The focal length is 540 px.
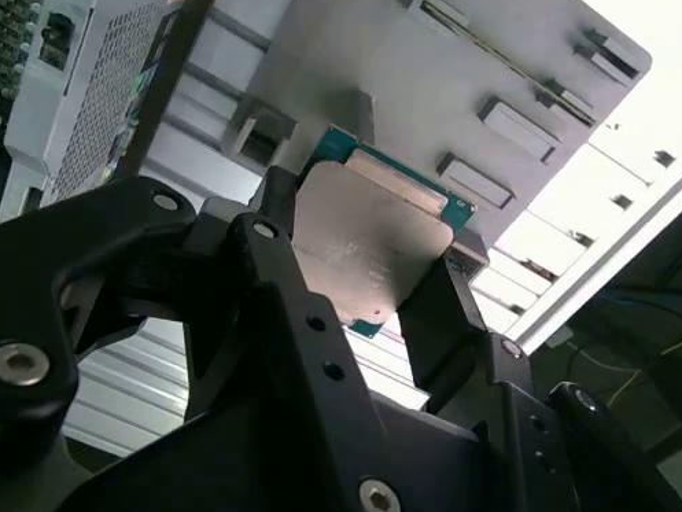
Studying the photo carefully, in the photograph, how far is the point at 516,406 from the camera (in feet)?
0.312

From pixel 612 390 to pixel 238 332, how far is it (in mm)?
1790

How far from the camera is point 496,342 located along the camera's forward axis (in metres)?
0.120

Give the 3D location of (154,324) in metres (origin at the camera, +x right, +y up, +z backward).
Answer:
(-0.168, -0.062, -0.481)

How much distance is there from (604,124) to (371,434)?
382mm

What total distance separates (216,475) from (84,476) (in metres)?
0.015

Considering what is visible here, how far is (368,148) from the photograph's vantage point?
0.442 feet

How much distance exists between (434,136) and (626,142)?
13.8 centimetres

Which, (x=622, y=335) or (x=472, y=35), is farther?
(x=622, y=335)

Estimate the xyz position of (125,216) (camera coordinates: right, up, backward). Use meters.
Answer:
(-0.037, 0.007, -0.093)

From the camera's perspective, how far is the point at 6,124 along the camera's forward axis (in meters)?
0.354

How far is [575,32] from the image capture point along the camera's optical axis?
13.68 inches

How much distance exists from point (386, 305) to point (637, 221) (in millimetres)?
347

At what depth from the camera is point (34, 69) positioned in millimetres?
201

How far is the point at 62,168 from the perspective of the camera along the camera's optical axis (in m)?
0.255

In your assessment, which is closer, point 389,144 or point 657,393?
point 389,144

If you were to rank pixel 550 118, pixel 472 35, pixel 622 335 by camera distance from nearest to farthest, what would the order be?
pixel 472 35 → pixel 550 118 → pixel 622 335

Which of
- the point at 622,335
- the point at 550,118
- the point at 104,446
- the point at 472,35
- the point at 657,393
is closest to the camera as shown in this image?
the point at 472,35

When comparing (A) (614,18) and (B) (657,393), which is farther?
(B) (657,393)

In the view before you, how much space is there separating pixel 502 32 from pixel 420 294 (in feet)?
0.860

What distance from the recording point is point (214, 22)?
350mm

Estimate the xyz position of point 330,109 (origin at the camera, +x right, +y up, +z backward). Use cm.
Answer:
(-0.8, 10.1, -37.3)

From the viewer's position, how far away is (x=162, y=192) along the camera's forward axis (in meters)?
0.105
